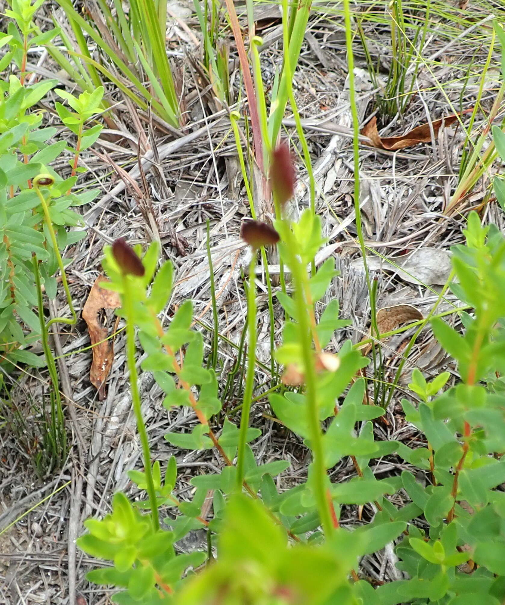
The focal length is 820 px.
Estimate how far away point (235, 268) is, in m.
0.476
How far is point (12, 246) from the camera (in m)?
0.406
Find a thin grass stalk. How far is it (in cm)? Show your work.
Location: (253, 215)
Edge pixels: (233, 111), (273, 378)
Span in pixels = √((273 - 233)² + (378 - 111)²) = 270 px
Real span ≈ 13.7 cm
Distance from the camera = focal length × real span / span in pixels = 820 × 13.7 / 270 = 41.6 cm
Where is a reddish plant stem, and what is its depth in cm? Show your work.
Location: (459, 470)
Edge pixels: (448, 522), (467, 423)
Span in pixels = √((467 - 448)² + (522 - 423)²) = 101 px
Real span ≈ 3.8 cm
Distance from the camera = focal length × real span / span in pixels = 820 × 3.8 / 101 = 30.9 cm
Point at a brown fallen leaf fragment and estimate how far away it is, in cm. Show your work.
Location: (100, 332)
Edge pixels: (100, 276), (100, 400)
Span in pixels = 400 - 276 = 124 px
Real span ≈ 7.0 cm
Distance from the camera = focal length × real span / span in pixels = 820 × 7.0 / 124 = 46.3 cm
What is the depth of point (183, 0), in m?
0.603
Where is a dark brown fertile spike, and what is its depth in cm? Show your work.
Location: (282, 173)
Edge pixels: (281, 142), (283, 204)
Span in pixels = √((283 - 281)² + (204 - 142)²) = 62 px
Real span ≈ 1.8 cm
Distance from the camera = focal length × real span / span in pixels = 820 × 1.8 / 62 = 23.8 cm
